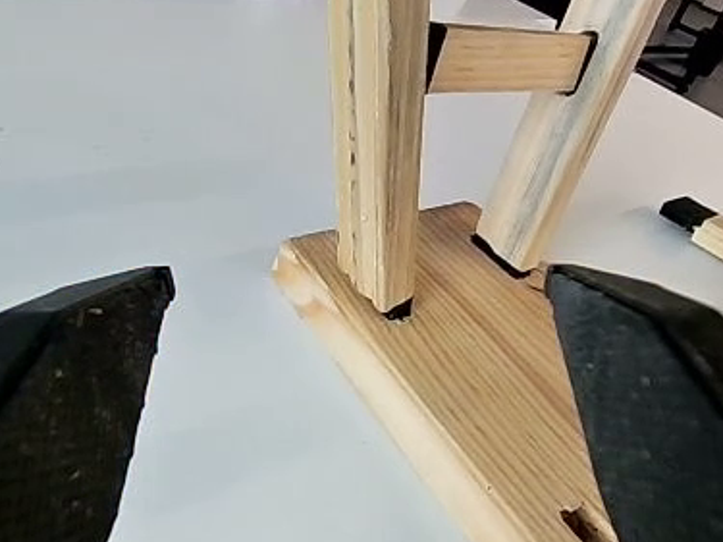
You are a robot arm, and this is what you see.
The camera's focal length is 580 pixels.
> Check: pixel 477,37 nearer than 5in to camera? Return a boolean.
false
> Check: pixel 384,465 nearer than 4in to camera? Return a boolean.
false
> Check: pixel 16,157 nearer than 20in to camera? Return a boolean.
true
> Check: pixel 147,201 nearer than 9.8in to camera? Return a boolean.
false
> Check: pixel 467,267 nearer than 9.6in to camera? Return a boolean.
false
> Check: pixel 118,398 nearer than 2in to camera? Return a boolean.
false
